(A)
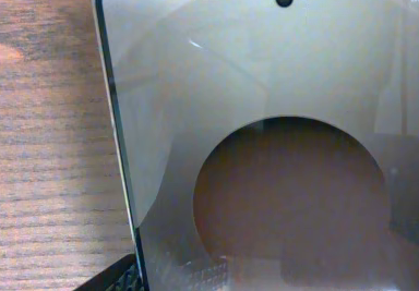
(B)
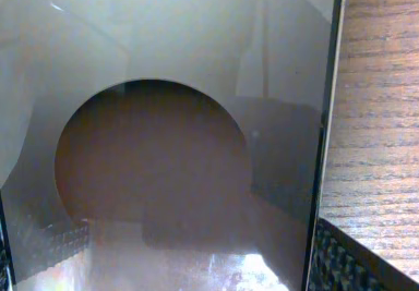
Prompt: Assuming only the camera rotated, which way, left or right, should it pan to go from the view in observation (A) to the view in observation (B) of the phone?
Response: Right.

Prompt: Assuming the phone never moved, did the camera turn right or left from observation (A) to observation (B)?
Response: Right.

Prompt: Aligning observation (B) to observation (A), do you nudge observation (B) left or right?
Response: Right.

